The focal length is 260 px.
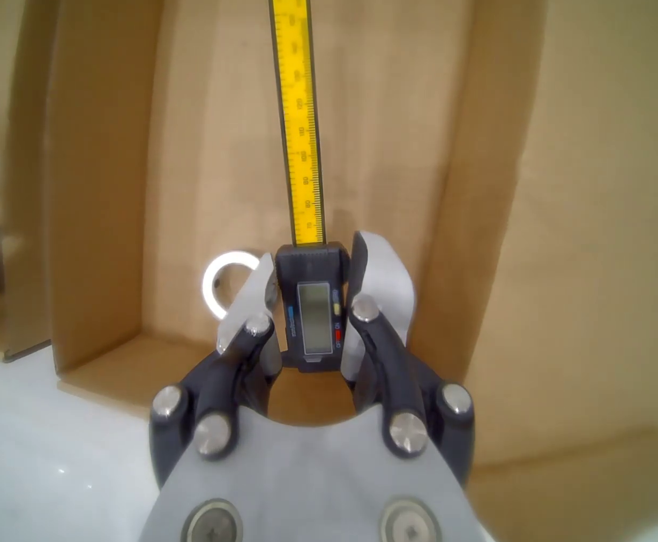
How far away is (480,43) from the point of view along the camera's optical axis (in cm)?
12.8

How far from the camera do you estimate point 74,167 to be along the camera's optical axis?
0.123 metres

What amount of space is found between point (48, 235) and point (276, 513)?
6.52 inches

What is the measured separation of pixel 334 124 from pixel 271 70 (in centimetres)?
5.3

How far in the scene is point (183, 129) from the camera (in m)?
0.163

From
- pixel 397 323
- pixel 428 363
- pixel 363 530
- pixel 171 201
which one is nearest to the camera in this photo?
pixel 363 530

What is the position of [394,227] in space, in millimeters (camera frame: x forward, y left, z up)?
(166, -41, 28)

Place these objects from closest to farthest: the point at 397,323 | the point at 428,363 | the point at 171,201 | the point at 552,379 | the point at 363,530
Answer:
the point at 363,530 < the point at 397,323 < the point at 552,379 < the point at 428,363 < the point at 171,201

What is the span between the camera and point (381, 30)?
14.4 cm

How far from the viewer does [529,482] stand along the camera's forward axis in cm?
12.0

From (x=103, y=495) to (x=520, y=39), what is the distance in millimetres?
462

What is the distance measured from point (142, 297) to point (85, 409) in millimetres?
136

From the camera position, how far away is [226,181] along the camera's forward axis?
0.168 m

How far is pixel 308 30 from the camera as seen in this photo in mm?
86

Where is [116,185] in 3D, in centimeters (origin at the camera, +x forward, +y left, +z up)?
(14.9, 13.4, 5.4)

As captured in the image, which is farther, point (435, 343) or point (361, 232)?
point (435, 343)

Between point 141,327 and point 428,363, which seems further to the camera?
point 141,327

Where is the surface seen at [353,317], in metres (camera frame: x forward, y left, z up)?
(0.089, -0.008, -0.016)

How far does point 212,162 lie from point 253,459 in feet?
0.561

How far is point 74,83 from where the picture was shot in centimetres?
11.1

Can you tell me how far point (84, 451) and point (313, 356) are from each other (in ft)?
0.943

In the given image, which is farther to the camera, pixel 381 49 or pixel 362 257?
pixel 381 49

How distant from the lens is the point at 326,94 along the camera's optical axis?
0.503 ft
